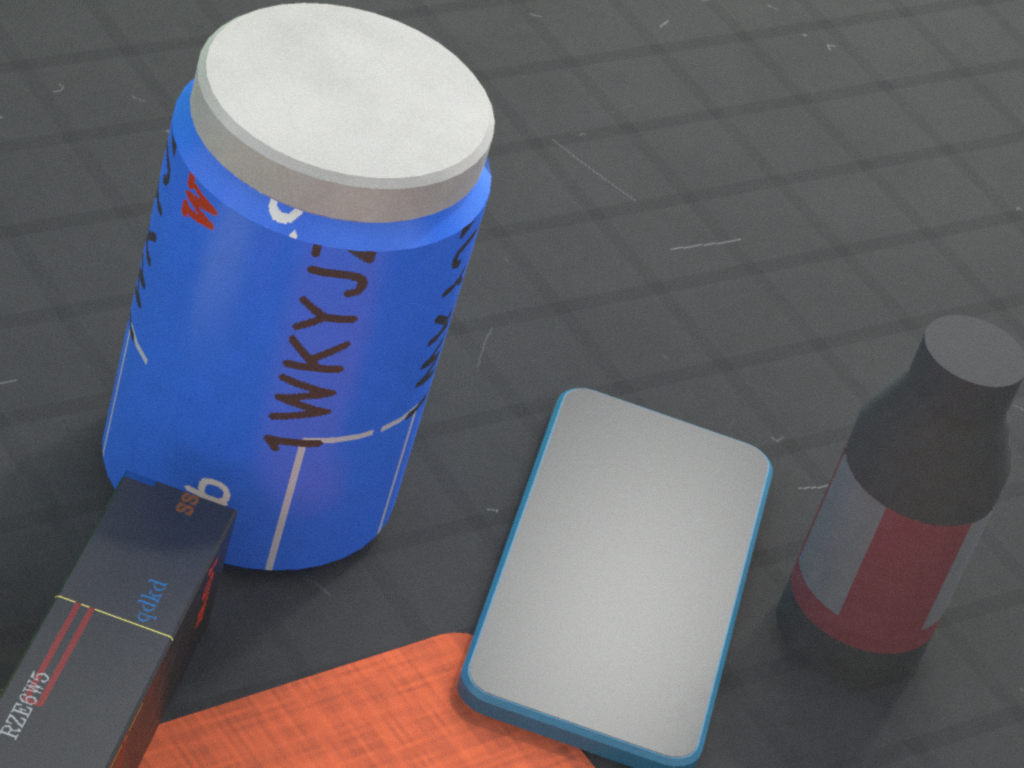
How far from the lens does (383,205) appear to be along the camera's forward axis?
2.583 feet

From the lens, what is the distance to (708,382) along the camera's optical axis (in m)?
0.989

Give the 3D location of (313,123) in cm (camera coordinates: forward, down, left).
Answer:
(79.4, -6.8, 5.2)

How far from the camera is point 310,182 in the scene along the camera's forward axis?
781 millimetres

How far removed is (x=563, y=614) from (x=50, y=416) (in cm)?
16.3

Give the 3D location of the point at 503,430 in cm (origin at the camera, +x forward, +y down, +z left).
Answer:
(94.6, 1.4, 0.3)

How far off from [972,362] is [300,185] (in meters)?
0.195

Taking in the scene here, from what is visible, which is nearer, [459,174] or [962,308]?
[459,174]

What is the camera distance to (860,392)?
1005 millimetres

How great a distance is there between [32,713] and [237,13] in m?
0.397

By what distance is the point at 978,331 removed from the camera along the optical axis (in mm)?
851

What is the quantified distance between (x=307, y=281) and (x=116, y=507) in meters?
0.080

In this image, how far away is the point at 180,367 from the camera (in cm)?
82.9

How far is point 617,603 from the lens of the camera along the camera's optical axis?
88.6 centimetres

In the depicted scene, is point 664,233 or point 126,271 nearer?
point 126,271

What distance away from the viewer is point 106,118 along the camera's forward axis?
3.334 ft

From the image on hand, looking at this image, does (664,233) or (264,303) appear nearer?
(264,303)
